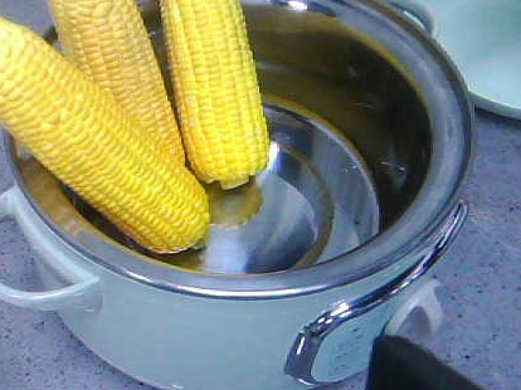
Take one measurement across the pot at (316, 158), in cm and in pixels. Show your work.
Actual span ~ 24.8 cm
Edges: (78, 336), (448, 61)
Apparent span = sqrt((448 - 78)**2 + (336 - 61)**2) = 461 px
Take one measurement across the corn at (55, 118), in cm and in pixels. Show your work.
Actual span ~ 4.4 cm
Edges: (29, 149), (90, 79)
Apparent span = sqrt((90 - 29)**2 + (149 - 79)**2) = 93 px
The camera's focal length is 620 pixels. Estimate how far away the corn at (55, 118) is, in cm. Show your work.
Distance = focal length * actual span / apparent span = 620 * 4.4 / 93 = 29.3 cm
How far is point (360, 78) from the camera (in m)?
0.380
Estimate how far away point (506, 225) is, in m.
0.437
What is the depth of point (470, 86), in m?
0.503
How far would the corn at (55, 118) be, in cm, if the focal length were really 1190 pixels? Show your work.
Distance = focal length * actual span / apparent span = 1190 * 4.4 / 93 = 56.3 cm
